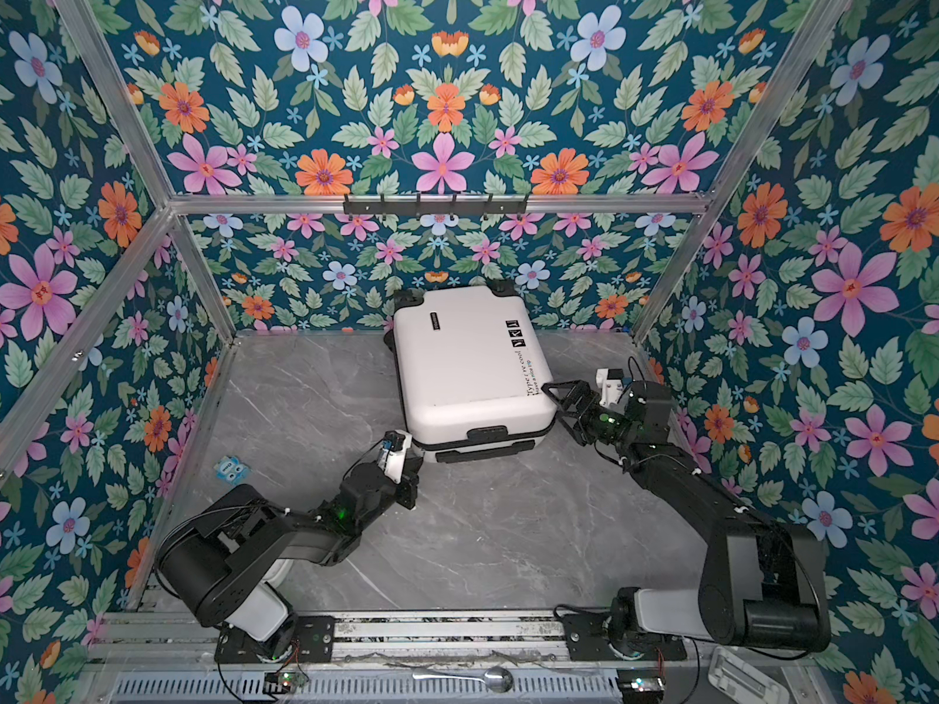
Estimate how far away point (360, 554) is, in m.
0.85
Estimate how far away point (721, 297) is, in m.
0.94
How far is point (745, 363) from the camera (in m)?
0.88
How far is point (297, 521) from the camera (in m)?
0.56
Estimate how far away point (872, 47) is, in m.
0.64
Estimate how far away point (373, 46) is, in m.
0.73
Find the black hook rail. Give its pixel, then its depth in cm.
(381, 205), 93.7 cm
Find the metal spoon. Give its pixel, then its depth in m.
(499, 680), 0.686 m
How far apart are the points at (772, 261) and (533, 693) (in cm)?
88.6
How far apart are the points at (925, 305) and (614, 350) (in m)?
0.63
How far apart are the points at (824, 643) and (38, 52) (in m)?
1.24
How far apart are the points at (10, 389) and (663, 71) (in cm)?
116.7
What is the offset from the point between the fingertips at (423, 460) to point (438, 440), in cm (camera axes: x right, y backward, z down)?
2.9, 1.4, -4.2
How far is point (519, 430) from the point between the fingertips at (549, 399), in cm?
8.7
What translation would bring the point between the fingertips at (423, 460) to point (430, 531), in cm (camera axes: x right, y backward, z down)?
1.4, -0.2, 14.6
